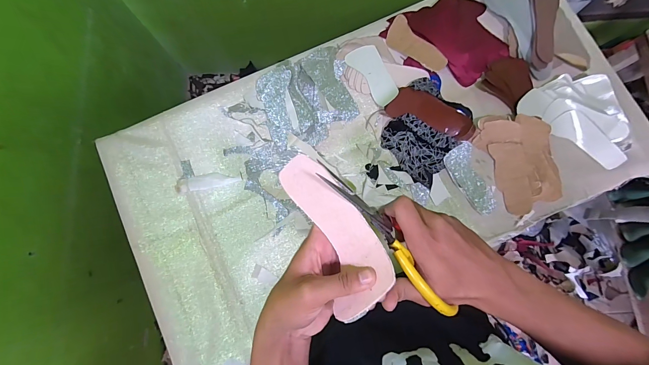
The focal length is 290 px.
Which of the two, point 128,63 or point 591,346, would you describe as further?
point 128,63

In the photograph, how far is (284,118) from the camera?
683 millimetres

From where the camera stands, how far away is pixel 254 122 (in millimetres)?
699

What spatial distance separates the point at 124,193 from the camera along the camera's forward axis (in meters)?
0.663

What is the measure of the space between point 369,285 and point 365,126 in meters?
0.495

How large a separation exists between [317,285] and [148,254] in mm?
548

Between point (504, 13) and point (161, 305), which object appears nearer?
point (161, 305)

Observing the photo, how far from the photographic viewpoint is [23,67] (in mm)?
670

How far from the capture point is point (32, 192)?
0.708 metres

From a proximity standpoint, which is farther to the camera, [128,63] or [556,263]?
[556,263]

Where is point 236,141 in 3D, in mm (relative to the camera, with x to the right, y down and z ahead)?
(-209, -97, 694)

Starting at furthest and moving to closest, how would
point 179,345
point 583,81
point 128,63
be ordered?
point 128,63 > point 583,81 > point 179,345

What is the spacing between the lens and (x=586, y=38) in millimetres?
700

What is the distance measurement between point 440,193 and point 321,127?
0.315 meters

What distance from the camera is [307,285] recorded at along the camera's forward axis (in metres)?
0.251

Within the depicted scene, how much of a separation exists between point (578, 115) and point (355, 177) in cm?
52.0

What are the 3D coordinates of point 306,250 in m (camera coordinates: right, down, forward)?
(-0.018, 0.067, 0.289)

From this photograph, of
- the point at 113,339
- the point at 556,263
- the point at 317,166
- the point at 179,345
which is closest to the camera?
the point at 317,166

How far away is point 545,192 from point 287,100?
1.968 feet

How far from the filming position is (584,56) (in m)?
0.695

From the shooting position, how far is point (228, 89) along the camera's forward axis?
2.333 feet

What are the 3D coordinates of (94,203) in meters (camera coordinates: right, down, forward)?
(-0.699, 0.065, 0.884)

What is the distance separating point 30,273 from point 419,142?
979 millimetres
